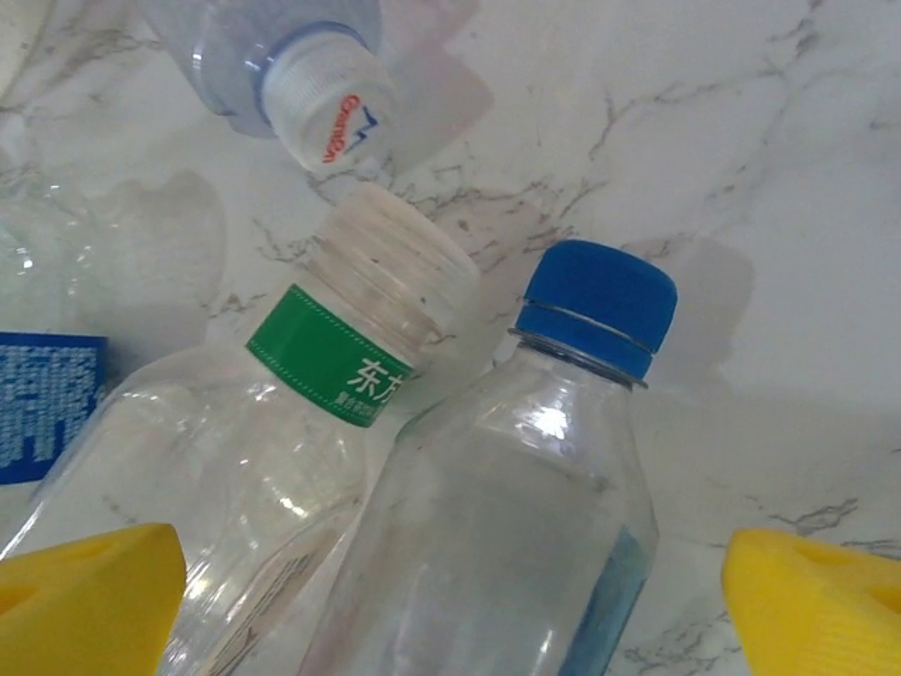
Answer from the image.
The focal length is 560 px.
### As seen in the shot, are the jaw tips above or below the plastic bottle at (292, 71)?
below

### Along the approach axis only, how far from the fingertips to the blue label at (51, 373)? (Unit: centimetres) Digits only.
6.6

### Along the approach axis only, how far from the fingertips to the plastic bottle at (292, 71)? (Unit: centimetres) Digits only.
7.8

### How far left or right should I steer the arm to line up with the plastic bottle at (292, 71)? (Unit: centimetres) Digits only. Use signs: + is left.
4.0

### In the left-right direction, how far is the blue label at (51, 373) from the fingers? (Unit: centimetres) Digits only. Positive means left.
11.4

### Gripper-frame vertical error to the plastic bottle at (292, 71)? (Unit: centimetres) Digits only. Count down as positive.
-7.6

